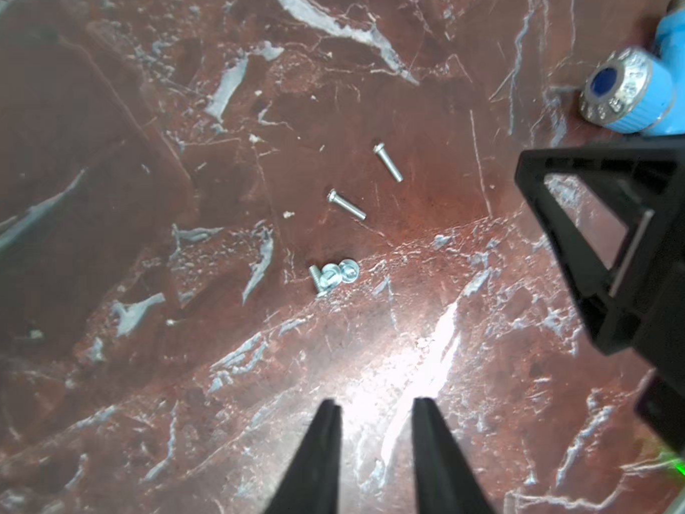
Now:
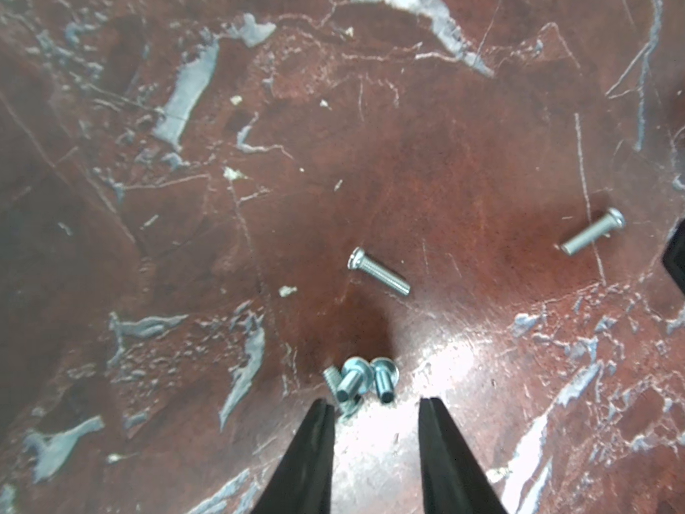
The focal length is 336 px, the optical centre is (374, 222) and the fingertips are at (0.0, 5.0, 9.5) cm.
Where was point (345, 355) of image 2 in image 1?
[325, 258]
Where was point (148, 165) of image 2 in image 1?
[201, 130]
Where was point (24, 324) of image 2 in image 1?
[115, 230]
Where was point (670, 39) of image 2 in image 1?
[527, 68]
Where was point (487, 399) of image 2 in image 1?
[417, 290]
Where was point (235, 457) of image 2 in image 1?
[252, 324]
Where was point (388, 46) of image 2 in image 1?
[353, 64]
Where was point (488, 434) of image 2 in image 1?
[417, 314]
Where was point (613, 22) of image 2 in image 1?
[492, 56]
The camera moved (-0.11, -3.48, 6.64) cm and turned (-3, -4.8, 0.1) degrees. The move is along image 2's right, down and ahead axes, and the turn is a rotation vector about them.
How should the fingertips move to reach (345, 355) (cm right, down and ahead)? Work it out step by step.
Same point in image 1: (325, 258)
Lens distortion: small
Without the rotation = (325, 258) rotated by (3, 4.8, -0.1) degrees = (354, 240)
Parallax in y = 240 - 355 = -115 px
Pixels from centre = 240 - 222 = 18 px
Depth = (focal length * move down - pixels from centre * move ahead) / parallax = (336 * (-3.48) - 18 * 6.64) / (-115) = (-1169.28 - 119.52) / (-115) = -1288.8 / (-115) = 11.2 cm
Right of the camera: about -1.0 cm
Down from the camera: about 4.2 cm
Offset = (right, down, depth) - fingertips = (-1.0, 4.2, 11.2) - (0.0, 5.0, 9.5) = (-1.0, -0.8, 1.7) cm
Between the fingers? no
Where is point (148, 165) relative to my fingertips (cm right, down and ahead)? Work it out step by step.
Same point in image 1: (201, 130)
Lens distortion: small
Without the rotation = (201, 130) rotated by (3, 4.8, -0.1) degrees = (233, 115)
Parallax in x = 233 - 148 = 85 px
Pixels from centre = 233 - 374 = -141 px
Depth = (focal length * move right - pixels from centre * move ahead) / parallax = (336 * (-0.11) - (-141) * 6.64) / 85 = (-36.96 - (-936.24)) / 85 = 899.28 / 85 = 10.6 cm
Right of the camera = (x - centre x) * depth / focal length = (148 - 374) * 10.6 / 336 = -7.1 cm
Down from the camera = (y - centre y) * depth / focal length = (165 - 222) * 10.6 / 336 = -1.8 cm
Offset = (right, down, depth) - fingertips = (-7.1, -1.8, 10.6) - (0.0, 5.0, 9.5) = (-7.1, -6.8, 1.1) cm
Between the fingers? no
